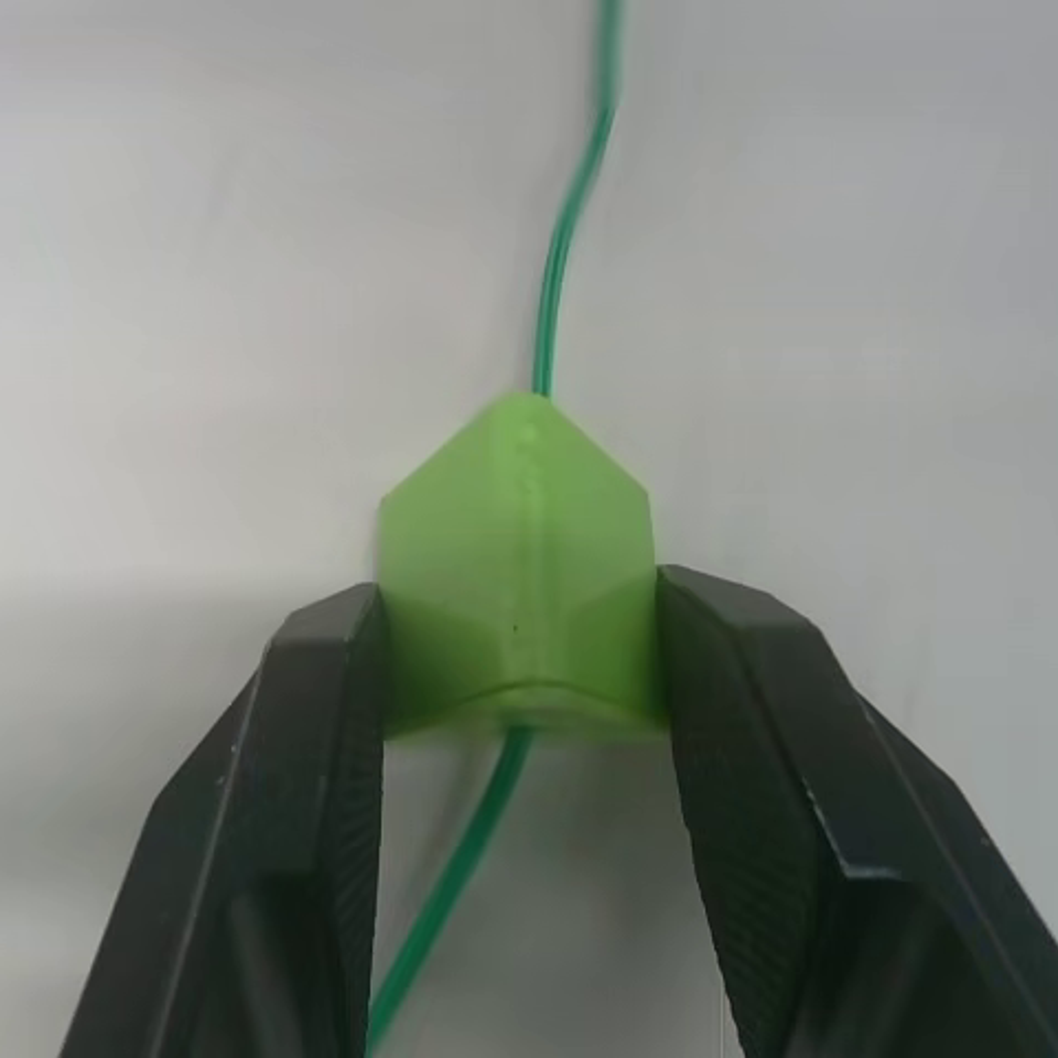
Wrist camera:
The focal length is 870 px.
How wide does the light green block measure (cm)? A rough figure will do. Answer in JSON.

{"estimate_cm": 3}

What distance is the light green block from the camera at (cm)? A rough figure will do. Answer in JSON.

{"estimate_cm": 9}

